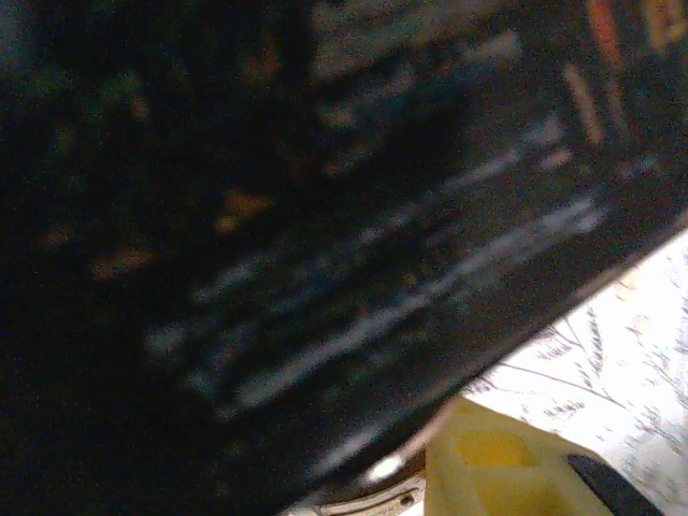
the surface at [520, 454] depth estimate (centimeters) = 6.7
depth reading for the surface at [522, 373] (centimeters) = 13.4
range to the surface at [659, 372] (centimeters) = 15.6
the surface at [671, 374]–the surface at [522, 373] distance (centimeters) = 7.2
